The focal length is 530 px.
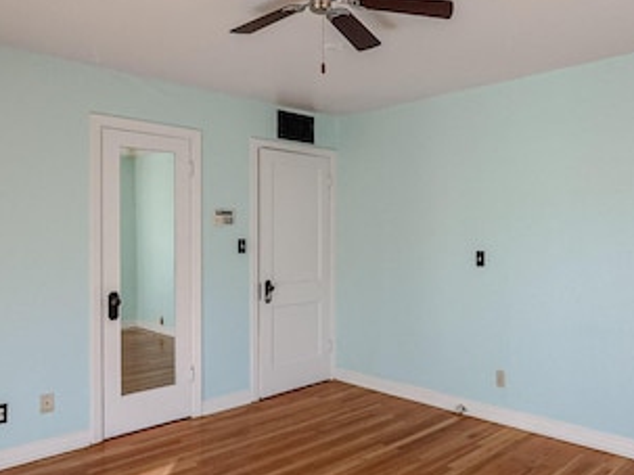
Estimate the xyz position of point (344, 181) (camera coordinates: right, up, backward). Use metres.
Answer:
(0.30, 0.54, -5.09)

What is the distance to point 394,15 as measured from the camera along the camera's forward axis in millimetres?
2694

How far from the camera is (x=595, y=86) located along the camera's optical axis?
3.22m

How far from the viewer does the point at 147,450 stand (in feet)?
12.1

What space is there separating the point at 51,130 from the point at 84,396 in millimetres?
1733

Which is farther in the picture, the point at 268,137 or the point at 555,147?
the point at 268,137

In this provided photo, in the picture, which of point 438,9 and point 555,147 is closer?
point 438,9

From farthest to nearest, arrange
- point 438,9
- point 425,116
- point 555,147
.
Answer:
point 425,116 > point 555,147 > point 438,9

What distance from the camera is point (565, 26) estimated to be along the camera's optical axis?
2680 millimetres

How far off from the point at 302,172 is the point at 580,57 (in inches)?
101

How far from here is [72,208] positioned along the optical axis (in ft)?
12.3

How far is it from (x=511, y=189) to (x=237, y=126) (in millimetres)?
2257

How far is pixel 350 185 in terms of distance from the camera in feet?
16.5

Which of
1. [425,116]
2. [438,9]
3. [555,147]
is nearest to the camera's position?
[438,9]

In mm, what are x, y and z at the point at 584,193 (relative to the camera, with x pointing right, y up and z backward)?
(1781, 291, -3289)

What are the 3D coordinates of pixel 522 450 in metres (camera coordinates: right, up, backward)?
(1.35, -1.38, -3.31)

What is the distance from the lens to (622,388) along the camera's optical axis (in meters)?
3.13

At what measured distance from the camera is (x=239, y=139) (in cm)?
453

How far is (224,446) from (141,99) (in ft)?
8.09

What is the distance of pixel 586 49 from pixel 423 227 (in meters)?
1.87

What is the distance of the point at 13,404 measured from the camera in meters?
3.56

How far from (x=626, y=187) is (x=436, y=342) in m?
1.92

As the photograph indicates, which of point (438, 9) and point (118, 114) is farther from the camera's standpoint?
point (118, 114)
